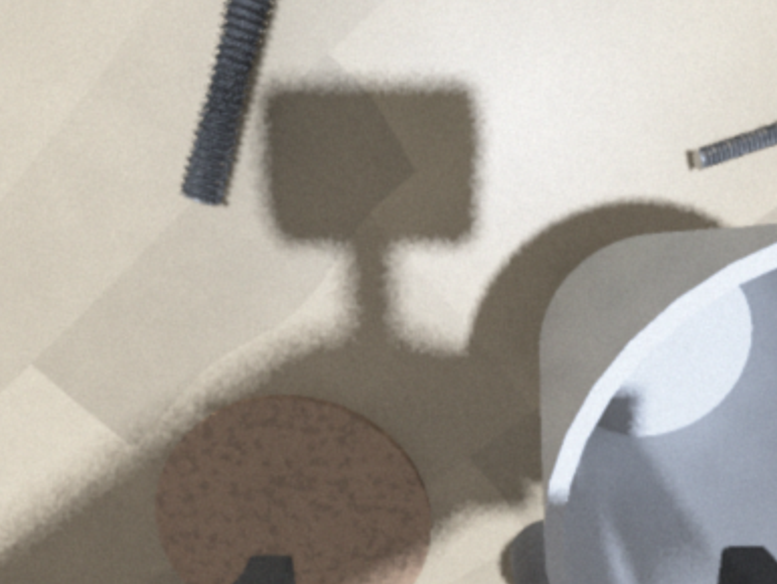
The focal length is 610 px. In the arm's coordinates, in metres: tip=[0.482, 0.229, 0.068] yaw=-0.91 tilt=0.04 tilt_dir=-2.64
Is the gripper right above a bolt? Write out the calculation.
Bolt: pixel (224, 99)
Spot straight below the gripper: (478, 398)
Gap right in the image ≈ -0.064 m
Gap up in the image ≈ 0.086 m
Image right, in the arm's axes = (cos(yaw), sin(yaw)) = (cos(-0.91), sin(-0.91)) = (0.614, -0.790)
Image up, in the arm's axes = (-sin(yaw), cos(yaw)) = (0.790, 0.614)
Move = gap right · image right + gap up · image up = -0.064 · (0.614, -0.790) + 0.086 · (0.790, 0.614) = (0.029, 0.103) m
Target = tip + move = (0.482, 0.229) + (0.029, 0.103) = (0.511, 0.332) m
Distance to move = √(0.029² + 0.103²) = 0.107 m
Lined up (within 0.02 m)? 0.107 ≥ 0.02, so no
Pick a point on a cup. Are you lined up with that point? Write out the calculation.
Cup: pixel (745, 450)
Spot straight below the gripper: (478, 398)
Gap right in the image ≈ 0.072 m
Gap up in the image ≈ -0.007 m
Image right, in the arm's axes = (cos(yaw), sin(yaw)) = (cos(-0.91), sin(-0.91)) = (0.614, -0.790)
Image up, in the arm's axes = (-sin(yaw), cos(yaw)) = (0.790, 0.614)
Move = gap right · image right + gap up · image up = 0.072 · (0.614, -0.790) + (-0.007) · (0.790, 0.614) = (0.039, -0.061) m
Target = tip + move = (0.482, 0.229) + (0.039, -0.061) = (0.521, 0.168) m
Distance to move = √(0.039² + (-0.061)²) = 0.072 m
Lined up (within 0.02 m)? 0.072 ≥ 0.02, so no
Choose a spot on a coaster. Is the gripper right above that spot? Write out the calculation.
Coaster: pixel (298, 506)
Spot straight below the gripper: (478, 398)
Gap right in the image ≈ -0.059 m
Gap up in the image ≈ -0.035 m
Image right, in the arm's axes = (cos(yaw), sin(yaw)) = (cos(-0.91), sin(-0.91)) = (0.614, -0.790)
Image up, in the arm's axes = (-sin(yaw), cos(yaw)) = (0.790, 0.614)
Move = gap right · image right + gap up · image up = -0.059 · (0.614, -0.790) + (-0.035) · (0.790, 0.614) = (-0.064, 0.025) m
Target = tip + move = (0.482, 0.229) + (-0.064, 0.025) = (0.418, 0.254) m
Distance to move = √((-0.064)² + 0.025²) = 0.069 m
Lined up (within 0.02 m)? 0.069 ≥ 0.02, so no
